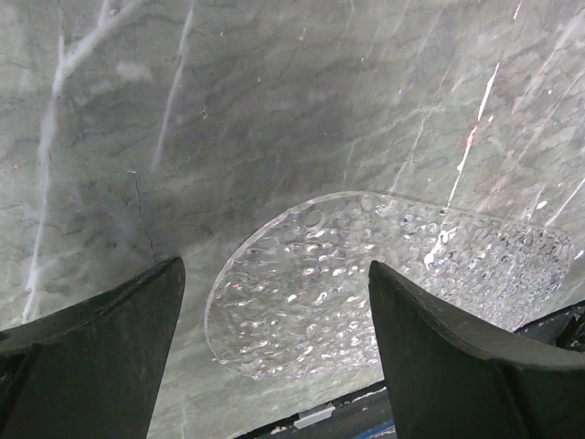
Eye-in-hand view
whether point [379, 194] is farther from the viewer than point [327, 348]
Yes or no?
No

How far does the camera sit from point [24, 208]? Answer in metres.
0.116

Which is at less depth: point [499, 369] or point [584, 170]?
point [499, 369]

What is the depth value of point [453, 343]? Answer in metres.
0.074

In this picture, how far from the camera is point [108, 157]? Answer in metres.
0.119

